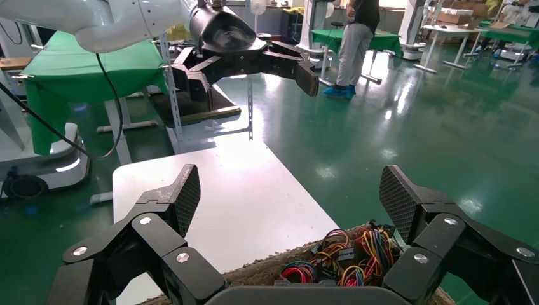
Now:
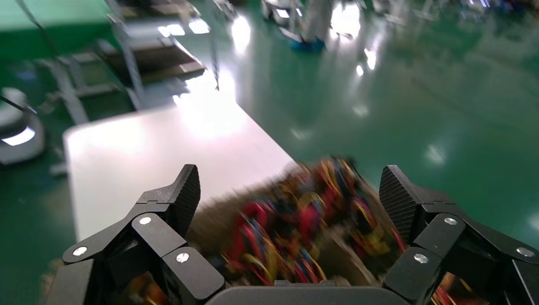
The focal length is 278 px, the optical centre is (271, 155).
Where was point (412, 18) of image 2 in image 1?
[443, 65]
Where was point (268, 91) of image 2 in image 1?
[297, 133]
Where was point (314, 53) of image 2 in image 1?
[344, 97]
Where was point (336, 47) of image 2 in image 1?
[365, 92]
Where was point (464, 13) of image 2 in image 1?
[497, 61]
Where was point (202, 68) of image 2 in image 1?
[237, 110]
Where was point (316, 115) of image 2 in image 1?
[344, 158]
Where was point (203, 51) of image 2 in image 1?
[240, 94]
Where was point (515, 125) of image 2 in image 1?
out of view
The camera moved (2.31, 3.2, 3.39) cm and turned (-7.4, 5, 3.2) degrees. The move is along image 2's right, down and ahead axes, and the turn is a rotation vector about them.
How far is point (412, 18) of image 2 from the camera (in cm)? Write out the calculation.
Match in image 1: (443, 65)
Lens distortion: small
With the camera's turn undone = (443, 65) rotated by (7.4, -5, -3.2) degrees = (413, 20)
Parallax in y = 20 − 18 = 2 px, too small to triangulate
Depth by eye ≈ 434.8 cm
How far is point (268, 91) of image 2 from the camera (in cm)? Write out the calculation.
Match in image 1: (297, 133)
Lens distortion: small
With the camera's turn undone = (297, 133) rotated by (7.4, -5, -3.2) degrees = (271, 96)
Parallax in y = 96 − 91 = 5 px, too small to triangulate
Depth by eye ≈ 249.7 cm
